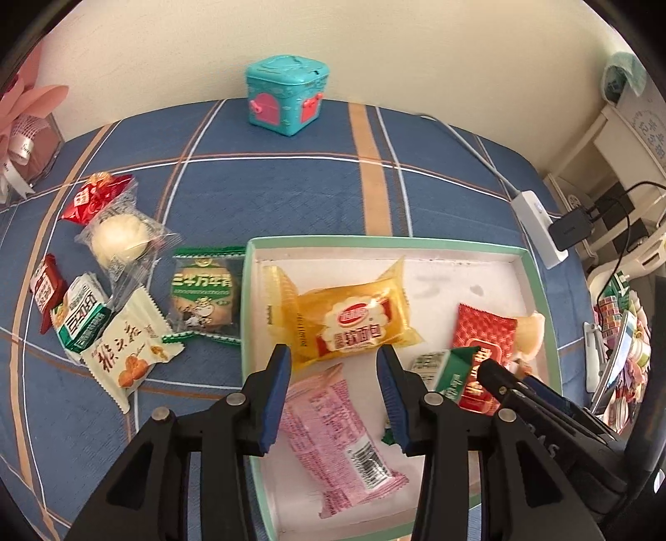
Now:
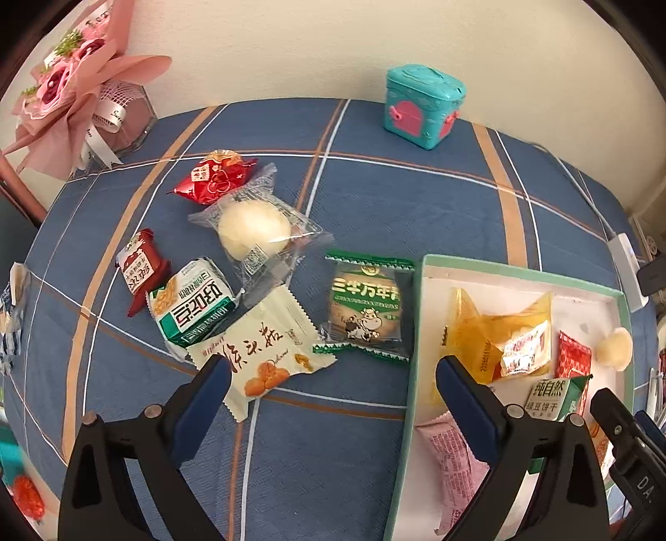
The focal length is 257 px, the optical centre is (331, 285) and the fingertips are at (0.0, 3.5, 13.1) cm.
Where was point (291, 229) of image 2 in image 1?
[142, 236]
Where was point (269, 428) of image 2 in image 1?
[148, 417]
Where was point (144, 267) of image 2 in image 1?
[47, 288]
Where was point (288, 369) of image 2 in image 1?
[147, 360]
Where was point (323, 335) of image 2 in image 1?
[172, 326]
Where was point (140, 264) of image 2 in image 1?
[45, 287]
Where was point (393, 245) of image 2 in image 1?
[238, 235]
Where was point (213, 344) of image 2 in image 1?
[96, 346]
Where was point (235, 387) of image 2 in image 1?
[113, 380]
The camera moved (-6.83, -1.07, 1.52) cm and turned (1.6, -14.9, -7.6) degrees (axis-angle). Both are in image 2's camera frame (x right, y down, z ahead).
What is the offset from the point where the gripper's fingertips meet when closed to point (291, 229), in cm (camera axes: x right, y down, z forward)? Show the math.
Match in image 1: (142, 236)
Lens distortion: too large to triangulate
Depth ≈ 17.6 cm
Right of the camera ≈ -2.8 cm
Down from the camera ≈ -4.0 cm
From the fingertips = (right, down, depth) - fingertips = (-2.8, -4.0, 17.6) - (0.0, 3.5, 13.1) = (-2.8, -7.5, 4.5) cm
Between the fingers? no
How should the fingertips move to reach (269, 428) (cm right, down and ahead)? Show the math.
Match in image 1: (148, 417)
Lens distortion: too large to triangulate
Depth ≈ 15.0 cm
Right of the camera ≈ -4.2 cm
Down from the camera ≈ 9.7 cm
From the fingertips = (right, down, depth) - fingertips = (-4.2, 9.7, 15.0) - (0.0, 3.5, 13.1) = (-4.2, 6.2, 1.9) cm
Between the fingers? no
